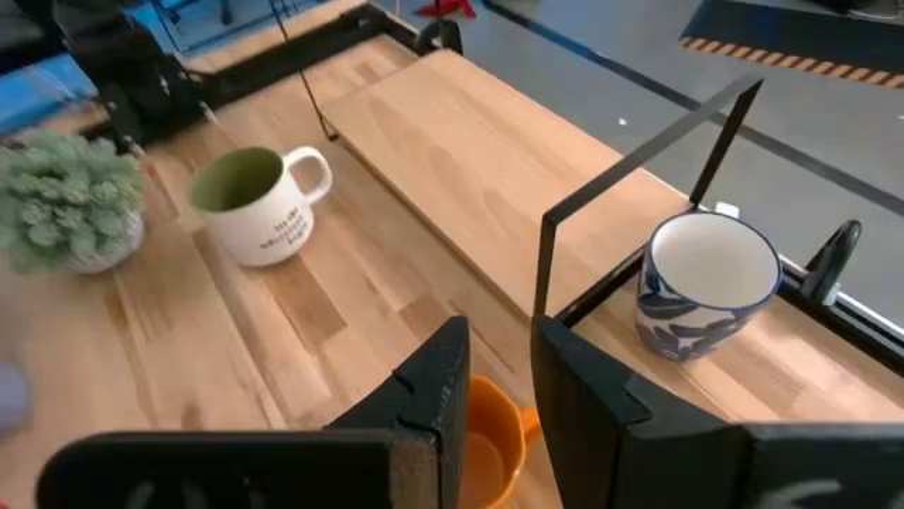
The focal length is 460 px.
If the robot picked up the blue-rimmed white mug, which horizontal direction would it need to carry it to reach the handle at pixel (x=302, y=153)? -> left
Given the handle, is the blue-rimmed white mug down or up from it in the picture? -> down
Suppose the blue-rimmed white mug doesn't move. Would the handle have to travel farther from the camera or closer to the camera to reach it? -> closer
